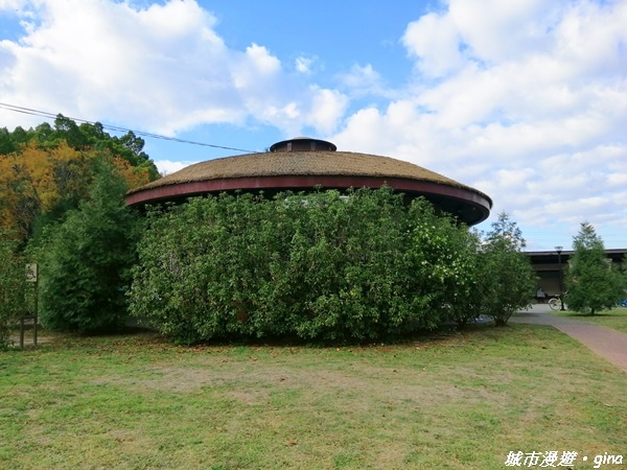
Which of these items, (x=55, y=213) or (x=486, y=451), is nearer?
(x=486, y=451)

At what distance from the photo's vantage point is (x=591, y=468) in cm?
351

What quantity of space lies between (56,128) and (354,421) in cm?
3309

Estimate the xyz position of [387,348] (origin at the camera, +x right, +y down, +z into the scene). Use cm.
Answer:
(136, 209, 930)

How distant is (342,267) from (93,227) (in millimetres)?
6121

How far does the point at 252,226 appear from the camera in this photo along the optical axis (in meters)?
10.1

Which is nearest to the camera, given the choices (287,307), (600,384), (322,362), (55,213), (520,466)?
(520,466)

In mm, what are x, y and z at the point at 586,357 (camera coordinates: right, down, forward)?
(4474, 2010, 8273)

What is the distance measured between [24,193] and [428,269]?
22.6m

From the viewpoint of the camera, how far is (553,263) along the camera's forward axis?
36.0 metres

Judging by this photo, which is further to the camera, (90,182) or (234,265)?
(90,182)

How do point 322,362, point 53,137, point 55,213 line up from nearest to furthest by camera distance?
point 322,362 < point 55,213 < point 53,137

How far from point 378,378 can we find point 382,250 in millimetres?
3494

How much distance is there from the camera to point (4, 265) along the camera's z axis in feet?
30.5

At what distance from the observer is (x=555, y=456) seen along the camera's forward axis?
370 cm

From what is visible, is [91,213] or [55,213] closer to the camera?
[91,213]

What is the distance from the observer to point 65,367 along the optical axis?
7539 millimetres

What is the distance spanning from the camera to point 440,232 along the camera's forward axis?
10.2 meters

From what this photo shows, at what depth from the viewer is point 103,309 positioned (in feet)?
39.1

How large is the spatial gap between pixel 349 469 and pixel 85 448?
6.69 ft

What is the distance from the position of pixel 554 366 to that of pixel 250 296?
5246 mm

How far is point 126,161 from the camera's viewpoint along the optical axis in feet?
101

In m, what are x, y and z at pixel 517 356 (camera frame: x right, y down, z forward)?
(3.36, 2.00, 8.32)
